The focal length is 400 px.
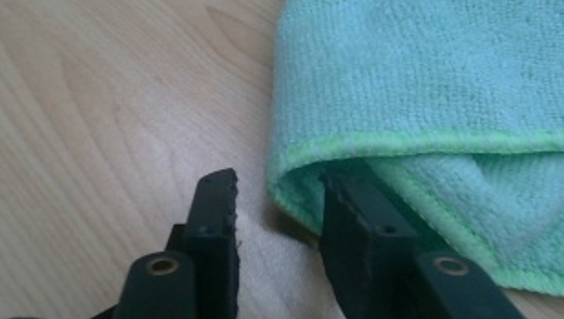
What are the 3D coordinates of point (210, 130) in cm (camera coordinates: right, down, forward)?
(-2.4, -1.0, 13.4)

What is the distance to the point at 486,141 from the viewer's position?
0.107 m

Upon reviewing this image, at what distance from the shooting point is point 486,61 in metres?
0.117

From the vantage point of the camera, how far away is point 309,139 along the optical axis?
0.339ft

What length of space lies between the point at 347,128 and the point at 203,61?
0.226 ft

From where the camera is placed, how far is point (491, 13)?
0.409ft

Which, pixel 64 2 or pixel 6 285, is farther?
pixel 64 2

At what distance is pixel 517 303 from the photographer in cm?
11.6

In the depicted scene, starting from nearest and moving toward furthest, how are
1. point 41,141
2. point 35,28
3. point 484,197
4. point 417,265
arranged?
point 417,265
point 484,197
point 41,141
point 35,28

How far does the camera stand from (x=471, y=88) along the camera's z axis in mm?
112

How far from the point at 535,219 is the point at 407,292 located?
5.6cm

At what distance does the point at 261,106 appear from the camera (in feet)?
0.458

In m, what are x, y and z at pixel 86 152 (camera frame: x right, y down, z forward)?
(-0.065, -0.003, 0.127)

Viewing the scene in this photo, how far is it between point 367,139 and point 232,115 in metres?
0.053

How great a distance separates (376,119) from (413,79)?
1.7 cm

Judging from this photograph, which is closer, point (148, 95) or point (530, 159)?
point (530, 159)

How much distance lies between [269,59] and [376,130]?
0.202ft

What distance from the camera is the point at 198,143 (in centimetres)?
13.2

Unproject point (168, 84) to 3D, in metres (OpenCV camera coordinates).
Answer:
(-0.041, -0.027, 0.141)

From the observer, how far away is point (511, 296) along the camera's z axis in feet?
0.385

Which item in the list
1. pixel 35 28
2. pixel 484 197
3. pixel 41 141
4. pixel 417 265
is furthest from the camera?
pixel 35 28

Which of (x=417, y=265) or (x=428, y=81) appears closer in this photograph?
(x=417, y=265)

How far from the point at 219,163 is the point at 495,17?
0.094 m
